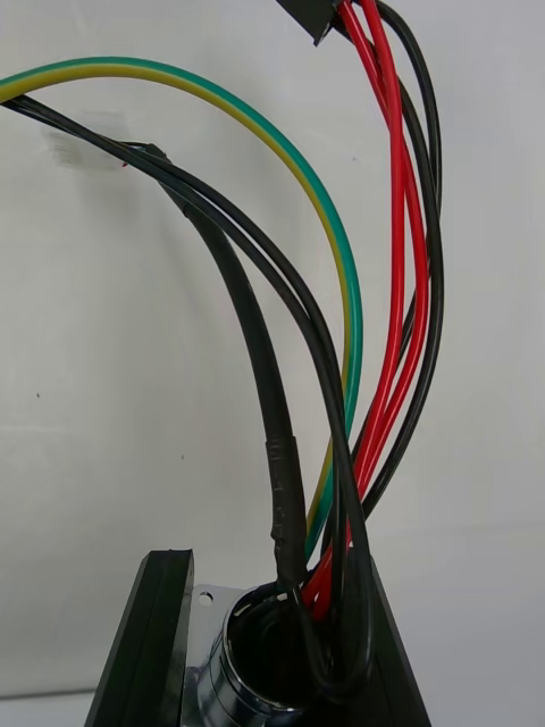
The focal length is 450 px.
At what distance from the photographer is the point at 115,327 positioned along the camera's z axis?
18.3 cm

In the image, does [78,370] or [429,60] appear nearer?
[429,60]

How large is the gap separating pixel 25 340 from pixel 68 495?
0.084 m

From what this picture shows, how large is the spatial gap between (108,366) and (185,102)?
107mm

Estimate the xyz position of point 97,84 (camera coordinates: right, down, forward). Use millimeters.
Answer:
(-57, -92, 145)

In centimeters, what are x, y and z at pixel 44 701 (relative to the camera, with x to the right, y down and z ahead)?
(-15.1, 22.9, 29.6)

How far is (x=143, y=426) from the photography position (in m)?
0.205

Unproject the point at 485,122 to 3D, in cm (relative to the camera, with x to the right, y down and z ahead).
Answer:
(7.7, -8.5, 15.6)

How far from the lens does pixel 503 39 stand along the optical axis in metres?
0.145

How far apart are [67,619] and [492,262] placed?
0.297m

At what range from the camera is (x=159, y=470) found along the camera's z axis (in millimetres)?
217

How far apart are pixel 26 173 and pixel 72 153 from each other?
1.8cm

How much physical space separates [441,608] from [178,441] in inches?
7.80

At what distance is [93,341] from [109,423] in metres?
0.041

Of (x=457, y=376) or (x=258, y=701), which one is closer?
(x=258, y=701)

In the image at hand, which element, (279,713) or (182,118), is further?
(182,118)

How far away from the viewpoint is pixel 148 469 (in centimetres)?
21.6

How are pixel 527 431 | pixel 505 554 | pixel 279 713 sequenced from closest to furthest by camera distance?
1. pixel 279 713
2. pixel 527 431
3. pixel 505 554

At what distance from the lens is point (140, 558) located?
24.2 cm

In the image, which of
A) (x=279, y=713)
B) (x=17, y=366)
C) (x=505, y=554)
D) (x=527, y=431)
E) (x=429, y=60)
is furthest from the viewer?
(x=505, y=554)

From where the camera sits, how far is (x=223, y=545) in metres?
0.241

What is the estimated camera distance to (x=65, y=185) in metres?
0.159

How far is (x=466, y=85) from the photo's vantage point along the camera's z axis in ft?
0.494
